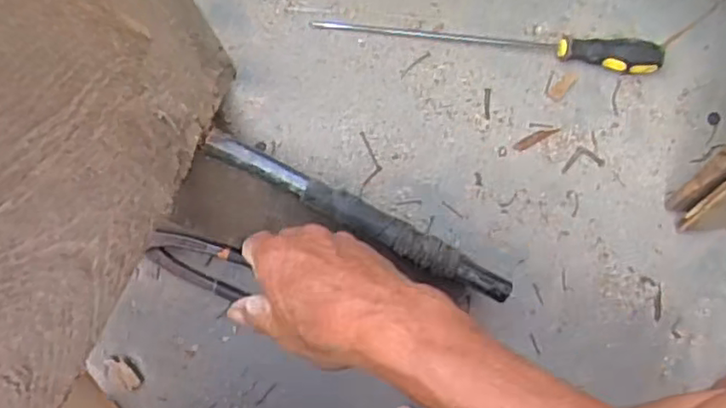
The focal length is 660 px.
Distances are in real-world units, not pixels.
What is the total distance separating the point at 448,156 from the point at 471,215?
6.4 cm

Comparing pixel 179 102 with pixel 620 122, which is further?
pixel 620 122

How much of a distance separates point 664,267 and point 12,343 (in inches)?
25.05

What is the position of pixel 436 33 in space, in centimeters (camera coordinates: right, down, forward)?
(7.2, -16.9, 64.9)

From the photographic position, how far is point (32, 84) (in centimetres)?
29.7

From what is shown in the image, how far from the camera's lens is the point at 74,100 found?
32.4 centimetres

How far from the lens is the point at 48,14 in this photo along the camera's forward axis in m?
0.34

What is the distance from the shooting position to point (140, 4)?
46.3 cm

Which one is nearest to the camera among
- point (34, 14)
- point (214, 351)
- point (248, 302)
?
point (34, 14)

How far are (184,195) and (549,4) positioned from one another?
0.41 metres

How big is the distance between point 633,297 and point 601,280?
0.04 m

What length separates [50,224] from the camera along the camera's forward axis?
0.853ft

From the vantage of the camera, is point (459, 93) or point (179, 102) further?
point (459, 93)

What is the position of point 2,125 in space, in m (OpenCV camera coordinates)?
(-0.143, -0.031, 0.264)

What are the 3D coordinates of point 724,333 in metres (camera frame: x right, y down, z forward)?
(0.386, 0.138, 0.697)

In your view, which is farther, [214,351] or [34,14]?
[214,351]

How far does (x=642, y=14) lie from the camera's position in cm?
67.9

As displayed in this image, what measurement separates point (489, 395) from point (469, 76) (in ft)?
1.33

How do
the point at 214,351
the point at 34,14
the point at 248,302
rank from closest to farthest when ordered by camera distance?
1. the point at 34,14
2. the point at 248,302
3. the point at 214,351

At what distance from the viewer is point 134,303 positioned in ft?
2.03

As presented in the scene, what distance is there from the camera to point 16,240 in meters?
0.24

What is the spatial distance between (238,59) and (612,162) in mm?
390

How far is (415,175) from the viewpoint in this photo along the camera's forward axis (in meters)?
0.65
